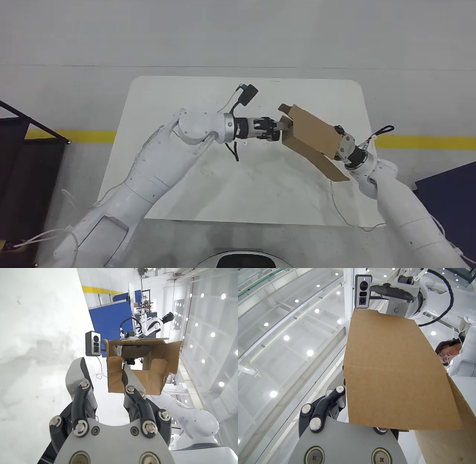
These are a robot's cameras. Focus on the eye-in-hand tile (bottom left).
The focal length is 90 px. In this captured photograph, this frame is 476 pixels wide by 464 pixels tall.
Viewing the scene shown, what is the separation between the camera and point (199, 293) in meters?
5.25

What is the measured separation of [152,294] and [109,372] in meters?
8.14

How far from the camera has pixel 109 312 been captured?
92.9 centimetres

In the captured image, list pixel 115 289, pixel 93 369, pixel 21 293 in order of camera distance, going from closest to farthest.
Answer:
1. pixel 21 293
2. pixel 93 369
3. pixel 115 289

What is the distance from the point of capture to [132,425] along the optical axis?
0.205ft

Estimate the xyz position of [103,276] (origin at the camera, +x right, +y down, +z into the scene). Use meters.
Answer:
(-0.357, -2.076, 2.021)

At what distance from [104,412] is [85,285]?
2.62m

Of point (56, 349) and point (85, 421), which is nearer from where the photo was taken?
point (85, 421)

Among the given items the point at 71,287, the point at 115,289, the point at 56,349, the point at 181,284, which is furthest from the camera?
the point at 181,284

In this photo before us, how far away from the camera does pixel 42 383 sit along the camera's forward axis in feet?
0.80

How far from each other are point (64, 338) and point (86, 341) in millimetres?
131

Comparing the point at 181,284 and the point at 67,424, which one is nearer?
the point at 67,424

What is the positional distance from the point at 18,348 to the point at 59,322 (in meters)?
0.15

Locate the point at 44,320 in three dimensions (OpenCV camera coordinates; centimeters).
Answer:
(-21.4, -13.2, 24.7)

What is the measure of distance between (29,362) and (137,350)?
0.27 metres

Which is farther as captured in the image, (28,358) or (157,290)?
(157,290)

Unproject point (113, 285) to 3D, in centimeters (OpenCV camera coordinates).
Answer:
(-16.0, -233.7, 260.1)

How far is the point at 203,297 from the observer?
5111mm

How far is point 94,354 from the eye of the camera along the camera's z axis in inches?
9.77

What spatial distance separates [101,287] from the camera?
196.2 centimetres

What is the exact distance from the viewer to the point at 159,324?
6.621ft

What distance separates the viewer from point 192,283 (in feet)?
18.38

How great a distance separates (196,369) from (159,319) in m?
6.30
